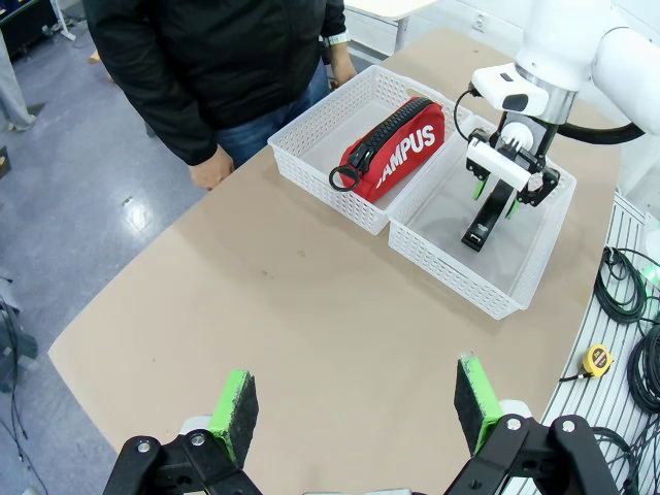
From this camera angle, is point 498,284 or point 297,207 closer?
point 498,284

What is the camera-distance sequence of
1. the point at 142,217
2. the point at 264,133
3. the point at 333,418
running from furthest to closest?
1. the point at 142,217
2. the point at 264,133
3. the point at 333,418

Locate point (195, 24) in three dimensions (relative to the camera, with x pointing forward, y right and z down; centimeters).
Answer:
(44.6, -19.4, -33.0)

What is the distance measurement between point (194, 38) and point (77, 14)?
435.1cm

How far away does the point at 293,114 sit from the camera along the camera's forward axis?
77.0 cm

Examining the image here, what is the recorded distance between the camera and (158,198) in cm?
167.7

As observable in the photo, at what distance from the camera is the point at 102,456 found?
42.16 inches

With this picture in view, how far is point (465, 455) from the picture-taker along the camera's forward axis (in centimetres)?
39.0

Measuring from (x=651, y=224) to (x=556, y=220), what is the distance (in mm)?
580

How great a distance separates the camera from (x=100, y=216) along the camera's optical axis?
1.621 meters

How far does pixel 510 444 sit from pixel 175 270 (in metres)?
0.497

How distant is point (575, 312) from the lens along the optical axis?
0.484 metres

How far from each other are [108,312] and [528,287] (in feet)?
1.891

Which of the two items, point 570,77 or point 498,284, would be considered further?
point 498,284

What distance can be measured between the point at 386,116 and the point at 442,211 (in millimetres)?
233

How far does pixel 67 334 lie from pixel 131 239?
124.9 cm

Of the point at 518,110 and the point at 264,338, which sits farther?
the point at 264,338

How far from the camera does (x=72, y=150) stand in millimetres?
1855

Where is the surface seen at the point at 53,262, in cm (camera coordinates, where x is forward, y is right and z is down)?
(147.9, -135.7, 5.2)

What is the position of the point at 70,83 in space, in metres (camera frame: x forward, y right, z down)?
(2.248, -2.068, -1.351)

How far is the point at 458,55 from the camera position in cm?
81.3

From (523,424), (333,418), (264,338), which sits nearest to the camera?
(523,424)

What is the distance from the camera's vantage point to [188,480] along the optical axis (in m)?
0.092
